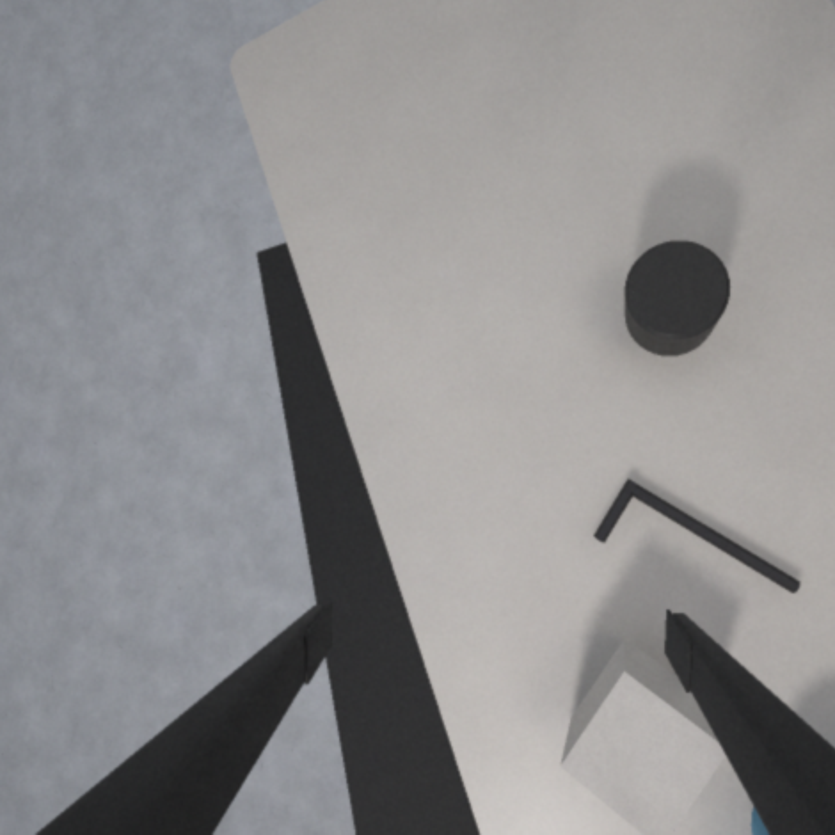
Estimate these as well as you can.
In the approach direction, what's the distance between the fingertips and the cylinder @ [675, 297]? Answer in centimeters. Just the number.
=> 9.6
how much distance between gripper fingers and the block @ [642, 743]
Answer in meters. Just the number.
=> 0.108
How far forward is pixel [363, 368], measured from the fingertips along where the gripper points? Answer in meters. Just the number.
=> 0.155
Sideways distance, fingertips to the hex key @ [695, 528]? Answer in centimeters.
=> 7.6 right
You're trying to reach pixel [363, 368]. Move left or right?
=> left
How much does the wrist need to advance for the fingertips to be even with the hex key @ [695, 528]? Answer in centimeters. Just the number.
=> 10.8
